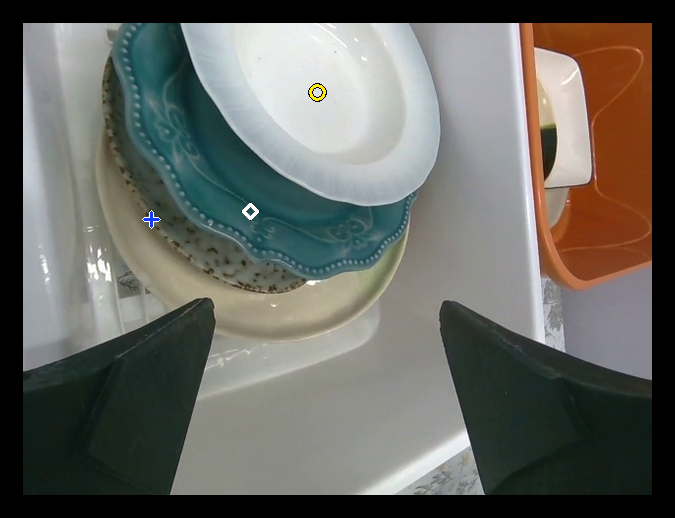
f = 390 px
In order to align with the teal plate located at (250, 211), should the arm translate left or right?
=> left
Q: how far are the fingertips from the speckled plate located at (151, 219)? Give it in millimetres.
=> about 118 mm
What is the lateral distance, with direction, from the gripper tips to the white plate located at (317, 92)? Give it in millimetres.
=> left: 7 mm
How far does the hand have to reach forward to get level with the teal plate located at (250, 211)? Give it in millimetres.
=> about 74 mm
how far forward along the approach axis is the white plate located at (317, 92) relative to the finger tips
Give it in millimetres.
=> about 154 mm
